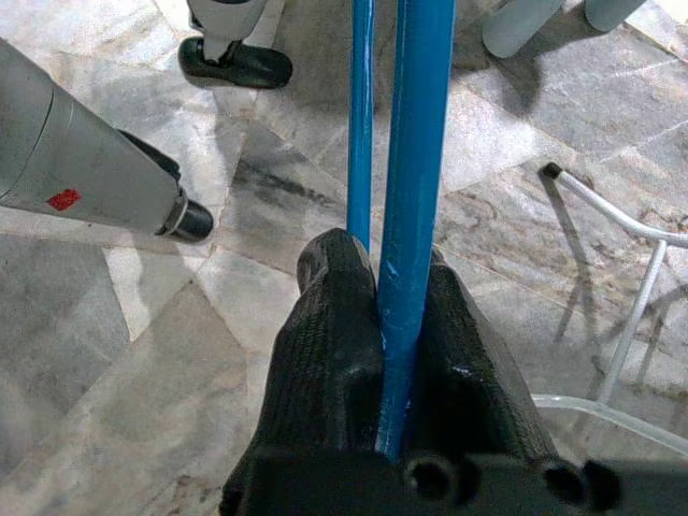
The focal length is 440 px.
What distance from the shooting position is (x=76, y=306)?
0.706 meters

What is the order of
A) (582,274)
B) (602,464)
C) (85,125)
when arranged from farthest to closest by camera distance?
(582,274) > (85,125) > (602,464)

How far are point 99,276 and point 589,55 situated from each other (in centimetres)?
99.5

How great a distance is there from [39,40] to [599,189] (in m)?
1.030

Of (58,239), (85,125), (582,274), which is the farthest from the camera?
(582,274)

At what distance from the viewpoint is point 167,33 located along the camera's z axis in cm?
71.5

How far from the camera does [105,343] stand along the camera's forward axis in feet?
2.352

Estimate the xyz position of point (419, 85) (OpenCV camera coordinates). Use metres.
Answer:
(0.011, -0.023, 0.060)

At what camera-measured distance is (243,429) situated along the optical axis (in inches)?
29.90

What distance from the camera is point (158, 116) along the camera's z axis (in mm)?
716

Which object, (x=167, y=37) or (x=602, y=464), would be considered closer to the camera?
(x=602, y=464)

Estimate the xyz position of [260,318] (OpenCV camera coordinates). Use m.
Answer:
(-0.141, 0.114, 0.753)

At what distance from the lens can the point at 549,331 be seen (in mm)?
859

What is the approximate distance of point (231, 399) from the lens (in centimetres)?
75.3

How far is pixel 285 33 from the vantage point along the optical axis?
2.461 ft

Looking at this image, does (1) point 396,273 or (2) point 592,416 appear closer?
(1) point 396,273

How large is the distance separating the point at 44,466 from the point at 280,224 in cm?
55.1

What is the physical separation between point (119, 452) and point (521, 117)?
0.939 m

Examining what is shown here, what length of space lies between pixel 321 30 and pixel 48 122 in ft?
2.078

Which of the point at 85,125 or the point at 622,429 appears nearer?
the point at 85,125

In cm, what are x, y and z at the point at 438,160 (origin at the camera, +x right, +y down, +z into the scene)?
(1.3, -1.3, 6.1)

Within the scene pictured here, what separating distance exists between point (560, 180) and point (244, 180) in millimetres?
588

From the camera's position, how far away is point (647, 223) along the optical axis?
892mm
